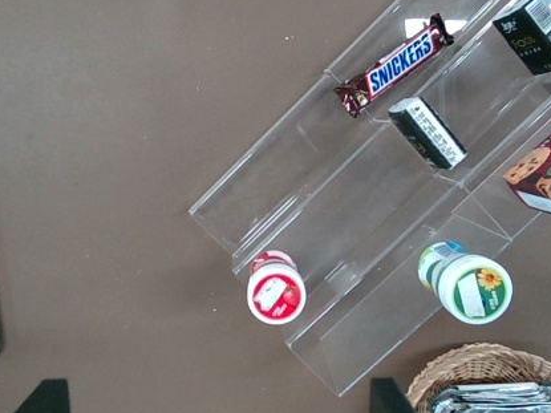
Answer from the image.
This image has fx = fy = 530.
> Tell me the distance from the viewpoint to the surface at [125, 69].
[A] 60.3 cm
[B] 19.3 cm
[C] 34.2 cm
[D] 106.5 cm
A
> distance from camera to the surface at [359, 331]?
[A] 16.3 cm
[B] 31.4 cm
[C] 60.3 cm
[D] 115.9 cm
C
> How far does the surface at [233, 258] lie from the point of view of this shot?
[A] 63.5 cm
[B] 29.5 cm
A
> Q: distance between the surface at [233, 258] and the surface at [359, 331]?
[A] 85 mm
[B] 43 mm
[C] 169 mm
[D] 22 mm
C
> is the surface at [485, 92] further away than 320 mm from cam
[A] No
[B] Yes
B
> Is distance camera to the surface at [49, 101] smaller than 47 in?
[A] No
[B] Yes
B
